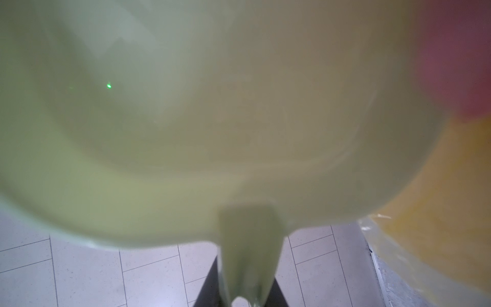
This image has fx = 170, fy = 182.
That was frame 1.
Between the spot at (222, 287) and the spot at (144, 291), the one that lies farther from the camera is the spot at (144, 291).
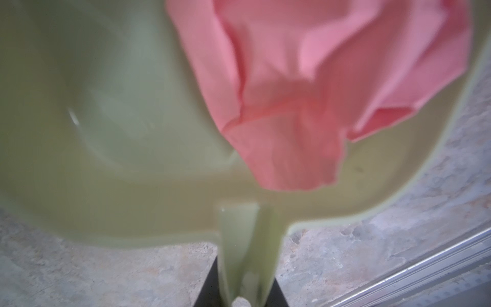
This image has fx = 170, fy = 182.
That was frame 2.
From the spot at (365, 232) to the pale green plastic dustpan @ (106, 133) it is 17.4 cm.
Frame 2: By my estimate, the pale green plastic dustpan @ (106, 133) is 6.7 cm from the camera.
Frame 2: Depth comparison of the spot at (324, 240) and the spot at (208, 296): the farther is the spot at (324, 240).
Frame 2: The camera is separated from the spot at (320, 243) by 13.1 cm.
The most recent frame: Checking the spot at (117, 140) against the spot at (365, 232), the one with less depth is the spot at (117, 140).
